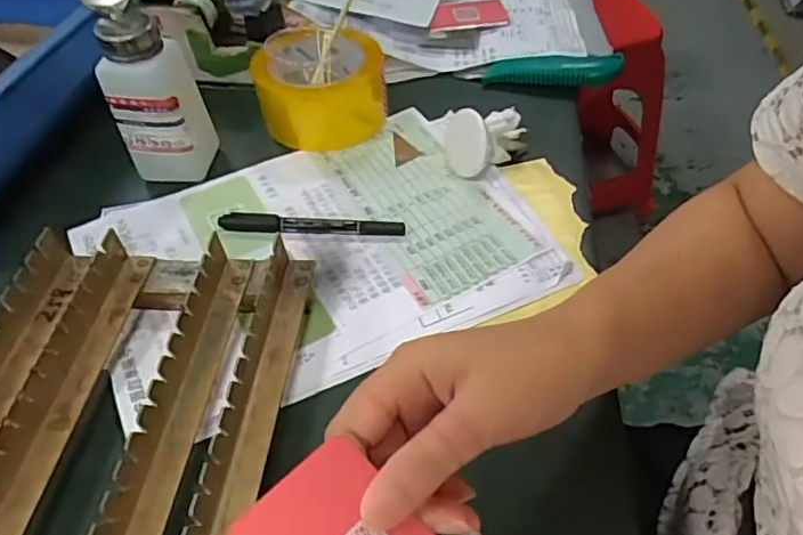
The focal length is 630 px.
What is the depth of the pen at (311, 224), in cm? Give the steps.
Edges: (216, 222), (405, 227)
Real span across the view ≈ 14.0 cm
Apparent span = √((405 - 216)² + (227 - 222)²) = 189 px
Depth = focal length · real span / apparent span = 630 · 14.0 / 189 = 46.7 cm
